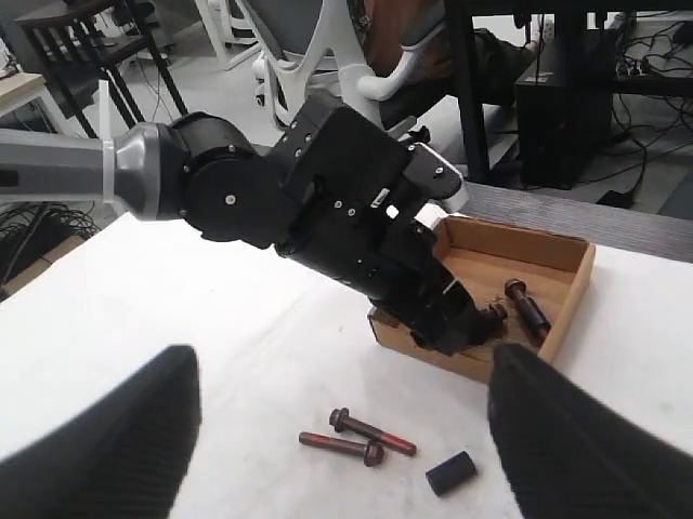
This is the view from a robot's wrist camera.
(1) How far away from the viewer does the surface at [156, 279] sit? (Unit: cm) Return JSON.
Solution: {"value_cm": 67.3}
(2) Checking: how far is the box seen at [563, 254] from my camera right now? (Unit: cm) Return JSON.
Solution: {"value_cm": 50.3}
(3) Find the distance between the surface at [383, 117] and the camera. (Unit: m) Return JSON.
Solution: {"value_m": 1.542}
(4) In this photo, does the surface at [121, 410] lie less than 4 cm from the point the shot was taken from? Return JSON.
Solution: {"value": false}
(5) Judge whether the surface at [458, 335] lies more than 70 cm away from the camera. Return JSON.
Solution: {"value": false}
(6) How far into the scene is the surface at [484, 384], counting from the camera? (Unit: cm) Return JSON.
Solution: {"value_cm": 44.1}
